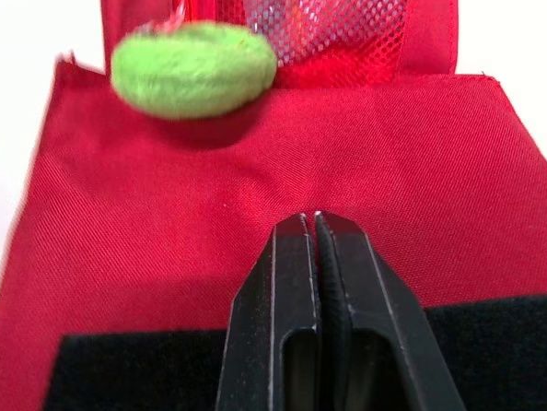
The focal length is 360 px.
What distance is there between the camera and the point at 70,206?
10.5cm

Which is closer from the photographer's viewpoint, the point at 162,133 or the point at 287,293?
the point at 287,293

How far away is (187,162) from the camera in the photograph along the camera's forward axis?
118mm

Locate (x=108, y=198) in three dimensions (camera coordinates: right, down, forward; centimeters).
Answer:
(-5.0, -0.2, 10.8)

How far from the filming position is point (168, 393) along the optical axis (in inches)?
2.88

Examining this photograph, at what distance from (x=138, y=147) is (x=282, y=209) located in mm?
55

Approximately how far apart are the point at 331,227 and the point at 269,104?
0.064 meters

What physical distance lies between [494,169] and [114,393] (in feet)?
0.401

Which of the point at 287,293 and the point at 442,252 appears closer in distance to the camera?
the point at 287,293

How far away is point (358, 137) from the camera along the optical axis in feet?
0.391

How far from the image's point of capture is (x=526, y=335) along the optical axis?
0.078 m

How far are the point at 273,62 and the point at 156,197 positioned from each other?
0.062m

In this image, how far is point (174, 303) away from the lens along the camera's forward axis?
90 mm

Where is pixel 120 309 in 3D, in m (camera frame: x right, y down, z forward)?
(-0.038, 0.026, 0.089)

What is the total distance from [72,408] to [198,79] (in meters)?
0.090

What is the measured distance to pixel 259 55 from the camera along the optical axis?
0.399 feet

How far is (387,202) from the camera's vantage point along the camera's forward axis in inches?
4.21

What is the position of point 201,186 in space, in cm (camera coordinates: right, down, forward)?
(-2.3, -0.6, 11.2)

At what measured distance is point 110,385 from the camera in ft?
0.243

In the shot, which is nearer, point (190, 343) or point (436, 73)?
point (190, 343)

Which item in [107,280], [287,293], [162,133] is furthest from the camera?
[162,133]

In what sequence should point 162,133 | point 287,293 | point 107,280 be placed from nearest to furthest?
1. point 287,293
2. point 107,280
3. point 162,133

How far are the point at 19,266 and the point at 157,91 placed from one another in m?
0.063
